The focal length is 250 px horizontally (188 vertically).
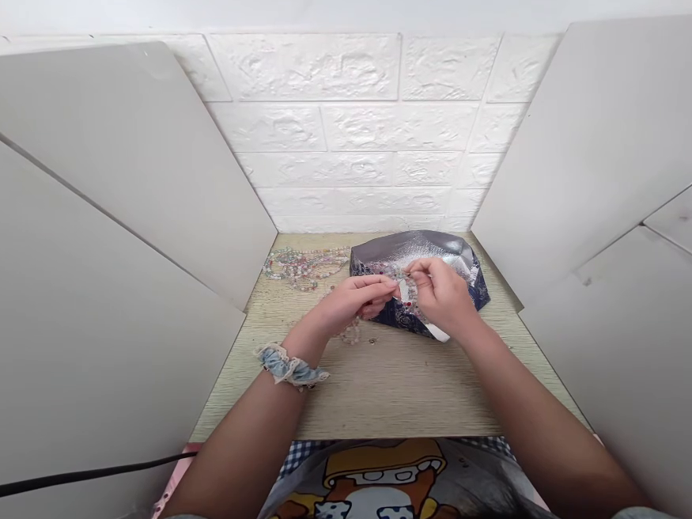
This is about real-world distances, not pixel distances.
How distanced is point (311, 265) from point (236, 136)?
267 millimetres

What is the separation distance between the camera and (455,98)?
0.278 meters

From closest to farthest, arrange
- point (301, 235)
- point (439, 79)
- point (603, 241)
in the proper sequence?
point (603, 241) < point (439, 79) < point (301, 235)

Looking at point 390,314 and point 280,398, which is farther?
point 390,314

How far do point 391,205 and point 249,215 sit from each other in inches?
16.27

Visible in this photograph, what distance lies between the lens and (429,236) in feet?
1.378

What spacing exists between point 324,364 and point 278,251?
0.265 metres

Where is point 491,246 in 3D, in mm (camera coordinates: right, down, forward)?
(242, -28, 394)

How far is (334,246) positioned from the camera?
486 millimetres

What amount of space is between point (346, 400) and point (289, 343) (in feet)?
0.388

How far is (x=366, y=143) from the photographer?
0.341 meters

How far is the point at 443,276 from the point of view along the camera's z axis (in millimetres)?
249

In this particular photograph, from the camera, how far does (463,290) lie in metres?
0.253

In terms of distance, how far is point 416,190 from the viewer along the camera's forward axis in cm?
40.9

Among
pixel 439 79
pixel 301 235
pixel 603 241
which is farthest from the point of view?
pixel 301 235

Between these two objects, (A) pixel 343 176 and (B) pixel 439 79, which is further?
(A) pixel 343 176

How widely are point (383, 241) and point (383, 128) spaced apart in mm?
210

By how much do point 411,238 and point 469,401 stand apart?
0.978 ft

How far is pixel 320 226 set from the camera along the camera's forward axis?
51.0 cm

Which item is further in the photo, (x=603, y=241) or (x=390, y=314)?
(x=390, y=314)

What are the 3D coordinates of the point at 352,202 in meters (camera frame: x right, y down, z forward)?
(0.012, -0.133, 0.443)

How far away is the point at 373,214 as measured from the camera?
466 millimetres

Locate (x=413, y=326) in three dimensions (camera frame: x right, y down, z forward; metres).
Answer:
(0.088, 0.117, 0.328)
